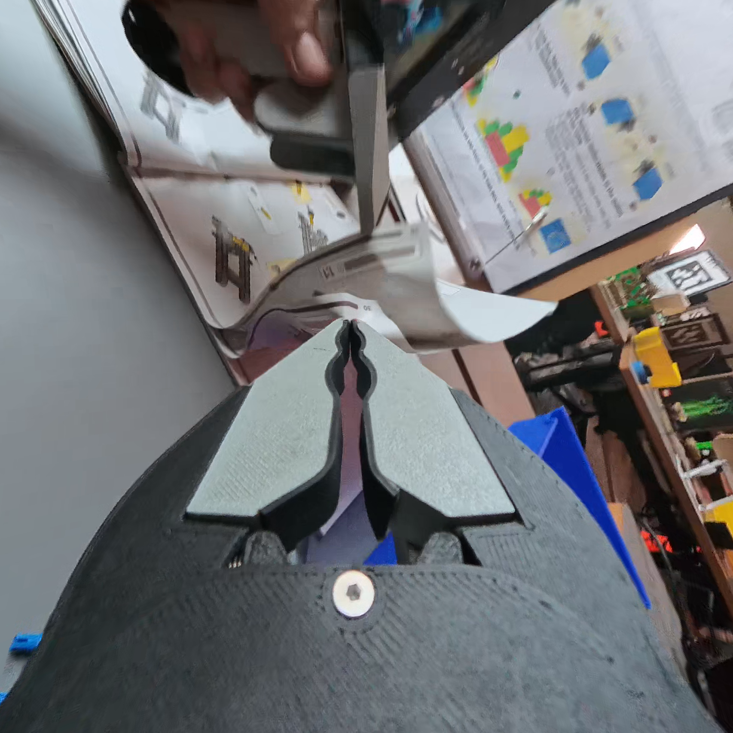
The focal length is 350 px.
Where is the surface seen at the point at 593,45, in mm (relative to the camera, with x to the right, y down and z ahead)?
(222, -320, 343)

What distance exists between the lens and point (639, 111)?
13.80 inches

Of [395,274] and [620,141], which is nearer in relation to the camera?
[395,274]

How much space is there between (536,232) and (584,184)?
0.211 feet

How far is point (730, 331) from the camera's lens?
4709mm

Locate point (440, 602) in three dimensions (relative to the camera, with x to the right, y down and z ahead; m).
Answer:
(0.010, 0.033, 0.051)

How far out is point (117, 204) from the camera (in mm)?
194

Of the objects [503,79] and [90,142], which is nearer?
[90,142]

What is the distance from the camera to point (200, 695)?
4.1 cm

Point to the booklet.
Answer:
(215, 193)

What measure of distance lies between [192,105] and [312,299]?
19.6 centimetres

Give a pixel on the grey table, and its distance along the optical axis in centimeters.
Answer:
(28, 345), 14.9 centimeters

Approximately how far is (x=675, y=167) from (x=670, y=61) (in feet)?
0.332

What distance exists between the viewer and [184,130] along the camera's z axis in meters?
0.228

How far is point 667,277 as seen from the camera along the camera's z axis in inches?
80.01

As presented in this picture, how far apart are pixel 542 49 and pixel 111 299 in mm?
457

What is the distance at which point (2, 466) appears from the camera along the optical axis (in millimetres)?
134

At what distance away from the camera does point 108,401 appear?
166 millimetres

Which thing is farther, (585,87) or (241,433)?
(585,87)

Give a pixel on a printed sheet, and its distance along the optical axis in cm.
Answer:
[586, 99], 35.2 cm

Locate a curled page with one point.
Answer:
(407, 265)
